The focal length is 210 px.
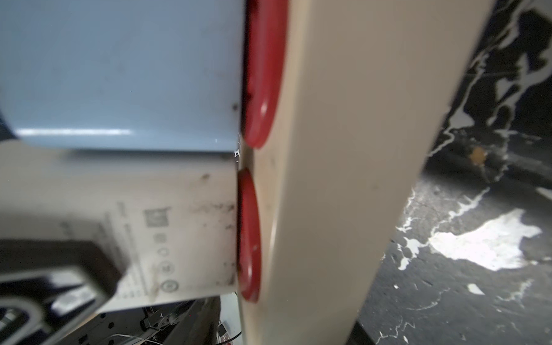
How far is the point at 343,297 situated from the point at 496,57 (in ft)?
0.329

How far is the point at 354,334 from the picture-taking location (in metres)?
0.066

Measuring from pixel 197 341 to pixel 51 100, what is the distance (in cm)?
6.7

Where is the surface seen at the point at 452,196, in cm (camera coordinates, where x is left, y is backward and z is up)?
(-8.7, -10.4, -1.1)

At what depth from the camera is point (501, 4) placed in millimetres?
77

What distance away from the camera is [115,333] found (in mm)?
247

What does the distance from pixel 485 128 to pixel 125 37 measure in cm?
12.5

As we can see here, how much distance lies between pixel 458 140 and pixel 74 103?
0.134 m

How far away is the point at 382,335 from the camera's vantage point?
0.165m

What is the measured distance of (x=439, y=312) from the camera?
0.412 ft

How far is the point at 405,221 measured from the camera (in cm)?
12.5

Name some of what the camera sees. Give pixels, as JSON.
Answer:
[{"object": "white rectangular plastic charger", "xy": [174, 221]}, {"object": "long beige plastic power strip", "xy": [350, 151]}]

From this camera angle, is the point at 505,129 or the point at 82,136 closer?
the point at 82,136

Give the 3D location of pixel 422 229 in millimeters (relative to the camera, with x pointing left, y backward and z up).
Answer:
(-83, -119, -30)

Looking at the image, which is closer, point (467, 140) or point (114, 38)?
point (114, 38)

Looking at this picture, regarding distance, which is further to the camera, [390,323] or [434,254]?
[390,323]

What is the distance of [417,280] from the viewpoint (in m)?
0.131

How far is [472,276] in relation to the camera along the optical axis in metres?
0.108
